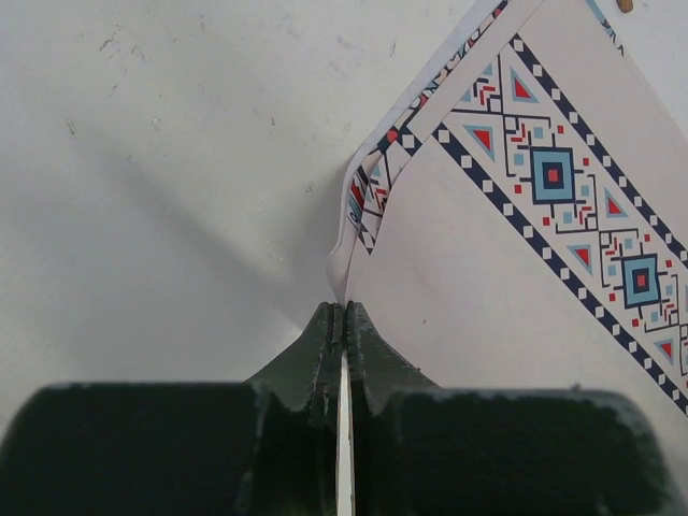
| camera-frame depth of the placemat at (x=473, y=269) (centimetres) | 22.4 |
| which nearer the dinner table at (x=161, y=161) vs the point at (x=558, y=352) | dinner table at (x=161, y=161) |
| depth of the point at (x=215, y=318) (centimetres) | 17.6 |
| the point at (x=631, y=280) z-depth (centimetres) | 26.8 |
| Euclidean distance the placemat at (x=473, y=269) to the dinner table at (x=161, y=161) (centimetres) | 15.9 |
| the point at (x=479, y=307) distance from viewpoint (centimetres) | 22.5 |
